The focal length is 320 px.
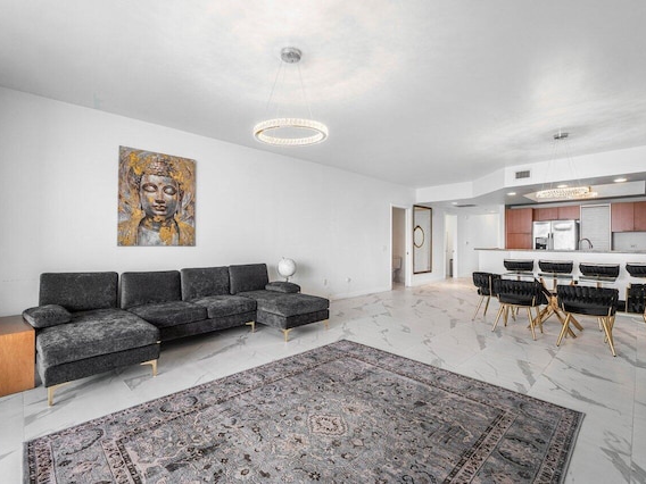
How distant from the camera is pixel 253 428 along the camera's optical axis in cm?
227

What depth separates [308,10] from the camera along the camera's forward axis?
7.33 feet

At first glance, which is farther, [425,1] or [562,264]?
[562,264]

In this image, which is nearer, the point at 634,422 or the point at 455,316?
the point at 634,422

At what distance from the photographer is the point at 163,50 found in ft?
9.10

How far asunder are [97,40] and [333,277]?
5.40m

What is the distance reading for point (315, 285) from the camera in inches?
261

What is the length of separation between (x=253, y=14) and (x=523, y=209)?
30.0 ft

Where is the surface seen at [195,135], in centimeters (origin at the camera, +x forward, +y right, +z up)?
(496, -194, 162)

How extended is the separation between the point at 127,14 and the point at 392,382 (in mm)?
3640

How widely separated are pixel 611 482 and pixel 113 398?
346 centimetres

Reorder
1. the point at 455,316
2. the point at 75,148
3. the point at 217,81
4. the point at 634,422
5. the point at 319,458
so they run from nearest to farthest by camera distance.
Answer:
the point at 319,458
the point at 634,422
the point at 217,81
the point at 75,148
the point at 455,316

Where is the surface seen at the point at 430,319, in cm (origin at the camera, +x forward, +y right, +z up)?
(535, 180, -130)

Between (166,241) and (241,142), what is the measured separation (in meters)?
1.97

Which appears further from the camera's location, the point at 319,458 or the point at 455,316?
the point at 455,316

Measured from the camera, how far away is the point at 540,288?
174 inches

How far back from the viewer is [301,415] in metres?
2.45

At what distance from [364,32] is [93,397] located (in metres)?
3.68

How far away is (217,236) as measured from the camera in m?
5.19

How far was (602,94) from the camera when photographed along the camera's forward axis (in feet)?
11.2

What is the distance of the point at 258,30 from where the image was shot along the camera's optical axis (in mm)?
2474

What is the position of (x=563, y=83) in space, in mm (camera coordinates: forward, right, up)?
(3201, 2424, 1597)

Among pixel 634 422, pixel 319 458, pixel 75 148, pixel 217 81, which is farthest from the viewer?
pixel 75 148
